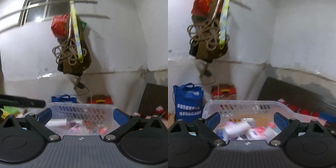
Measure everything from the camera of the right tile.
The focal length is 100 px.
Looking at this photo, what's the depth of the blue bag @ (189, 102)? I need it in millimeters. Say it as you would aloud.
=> six hundred five millimetres
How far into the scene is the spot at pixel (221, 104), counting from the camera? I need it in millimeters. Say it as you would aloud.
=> three hundred eight millimetres
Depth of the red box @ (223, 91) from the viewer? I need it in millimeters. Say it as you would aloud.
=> nine hundred thirty millimetres
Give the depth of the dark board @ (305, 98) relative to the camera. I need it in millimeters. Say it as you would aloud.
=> nine hundred one millimetres
